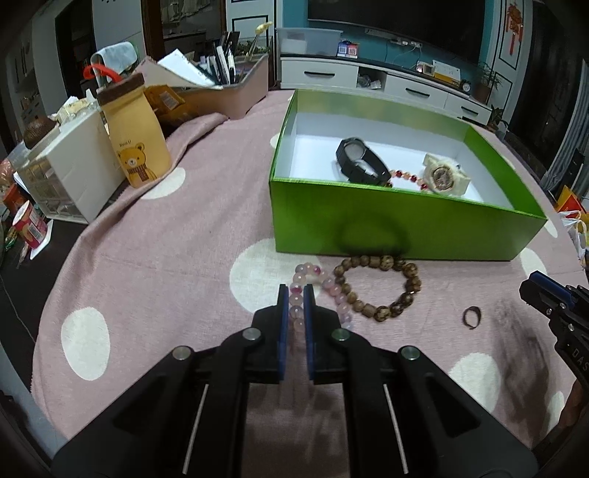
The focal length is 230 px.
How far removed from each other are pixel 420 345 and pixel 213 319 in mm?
153

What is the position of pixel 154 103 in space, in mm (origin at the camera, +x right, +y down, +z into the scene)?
(-223, -206, 266)

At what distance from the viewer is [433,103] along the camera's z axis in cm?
146.2

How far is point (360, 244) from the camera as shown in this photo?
0.166m

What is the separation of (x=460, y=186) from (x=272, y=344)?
262mm

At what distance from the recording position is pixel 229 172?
25.3 centimetres

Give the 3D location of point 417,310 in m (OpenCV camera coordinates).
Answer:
(0.096, 0.060, 0.150)

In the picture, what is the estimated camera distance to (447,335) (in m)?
0.134

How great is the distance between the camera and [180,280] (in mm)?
164

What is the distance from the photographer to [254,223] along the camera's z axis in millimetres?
203

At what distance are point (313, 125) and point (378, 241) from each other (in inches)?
8.15

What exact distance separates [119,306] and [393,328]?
0.221 meters

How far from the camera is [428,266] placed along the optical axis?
0.572 ft

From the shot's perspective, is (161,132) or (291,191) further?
(161,132)

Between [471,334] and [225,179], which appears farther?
[225,179]

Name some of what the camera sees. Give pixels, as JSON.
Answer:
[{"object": "glossy pink bead bracelet", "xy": [321, 279]}, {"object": "brown wooden bead bracelet", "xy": [378, 286]}]

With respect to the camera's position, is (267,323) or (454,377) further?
(454,377)

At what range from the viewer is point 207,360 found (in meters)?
0.068
